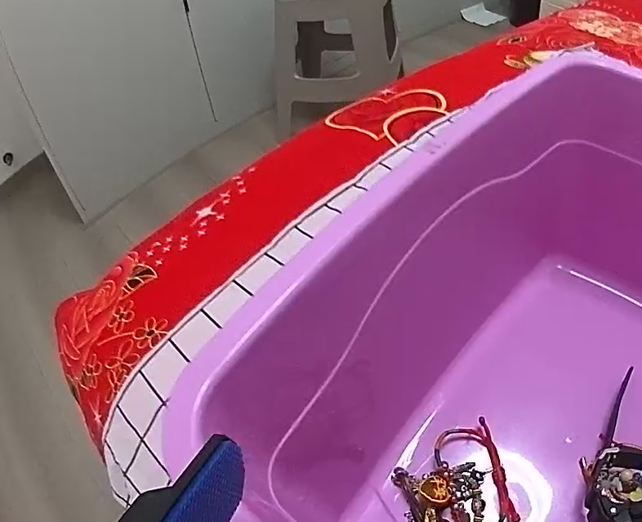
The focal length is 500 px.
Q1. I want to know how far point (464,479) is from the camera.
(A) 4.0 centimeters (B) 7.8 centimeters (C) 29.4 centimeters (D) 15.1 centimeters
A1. C

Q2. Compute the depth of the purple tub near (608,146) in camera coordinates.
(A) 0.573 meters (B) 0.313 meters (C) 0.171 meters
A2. B

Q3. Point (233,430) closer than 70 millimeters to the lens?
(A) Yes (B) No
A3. B

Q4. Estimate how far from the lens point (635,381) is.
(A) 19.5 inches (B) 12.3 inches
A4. B

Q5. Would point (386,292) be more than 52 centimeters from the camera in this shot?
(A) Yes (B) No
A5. B

